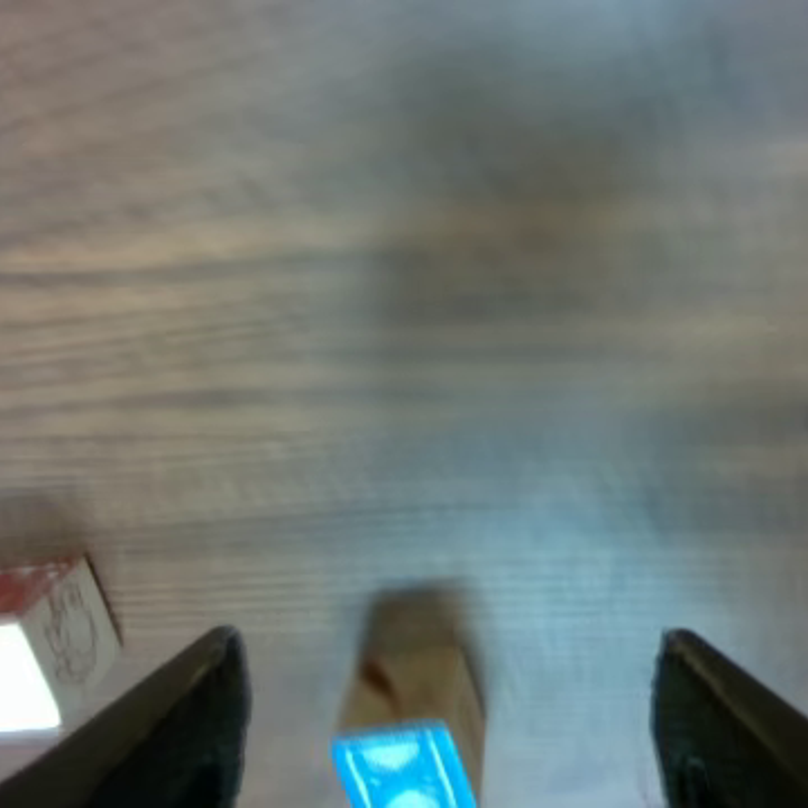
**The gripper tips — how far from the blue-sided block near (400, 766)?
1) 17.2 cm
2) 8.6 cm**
2

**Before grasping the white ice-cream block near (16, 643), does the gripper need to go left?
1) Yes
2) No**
1

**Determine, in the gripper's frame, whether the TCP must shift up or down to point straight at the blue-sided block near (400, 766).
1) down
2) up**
1

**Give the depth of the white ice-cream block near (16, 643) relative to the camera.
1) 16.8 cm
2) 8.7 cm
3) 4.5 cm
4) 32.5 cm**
1

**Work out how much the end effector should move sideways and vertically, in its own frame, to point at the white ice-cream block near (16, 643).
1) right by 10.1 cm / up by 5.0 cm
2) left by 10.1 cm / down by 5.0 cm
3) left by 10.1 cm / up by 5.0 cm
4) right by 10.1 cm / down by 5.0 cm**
2

